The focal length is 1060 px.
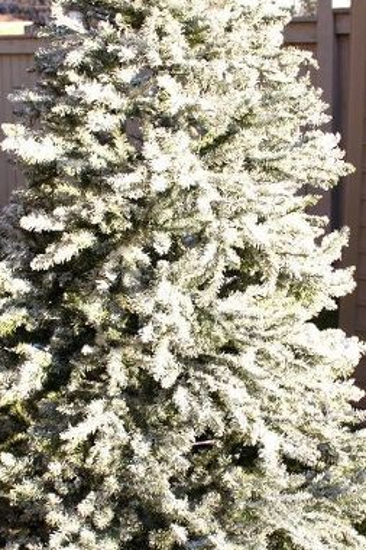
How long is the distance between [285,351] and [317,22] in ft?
17.7

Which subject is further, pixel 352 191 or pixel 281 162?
pixel 352 191

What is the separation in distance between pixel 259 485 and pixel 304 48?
564cm

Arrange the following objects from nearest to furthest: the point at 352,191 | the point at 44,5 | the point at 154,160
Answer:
the point at 154,160, the point at 352,191, the point at 44,5

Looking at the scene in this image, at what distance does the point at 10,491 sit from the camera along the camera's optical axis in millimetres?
3196

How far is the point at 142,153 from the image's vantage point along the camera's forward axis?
10.5ft

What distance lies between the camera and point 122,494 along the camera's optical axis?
3.24 metres

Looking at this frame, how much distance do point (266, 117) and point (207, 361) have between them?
0.79 metres

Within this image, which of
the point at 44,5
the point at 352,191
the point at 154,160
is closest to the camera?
the point at 154,160

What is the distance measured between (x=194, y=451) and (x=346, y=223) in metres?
2.91

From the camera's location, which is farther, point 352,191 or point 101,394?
point 352,191

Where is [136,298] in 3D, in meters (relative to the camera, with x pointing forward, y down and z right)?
(3.14, 0.07, -0.14)

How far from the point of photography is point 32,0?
2590 centimetres

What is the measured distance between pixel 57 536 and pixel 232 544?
527 mm

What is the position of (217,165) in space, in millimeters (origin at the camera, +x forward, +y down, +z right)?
(3327, -344, 109)

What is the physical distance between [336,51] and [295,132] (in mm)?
4944

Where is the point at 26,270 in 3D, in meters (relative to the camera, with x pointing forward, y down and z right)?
(3.31, -0.01, -0.49)

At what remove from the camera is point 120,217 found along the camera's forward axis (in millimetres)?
3205

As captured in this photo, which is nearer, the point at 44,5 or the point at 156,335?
the point at 156,335

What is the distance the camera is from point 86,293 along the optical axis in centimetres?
322

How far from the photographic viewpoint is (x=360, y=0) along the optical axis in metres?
5.83

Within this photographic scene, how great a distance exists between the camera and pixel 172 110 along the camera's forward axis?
3.16 meters

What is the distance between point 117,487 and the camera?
3.18 metres
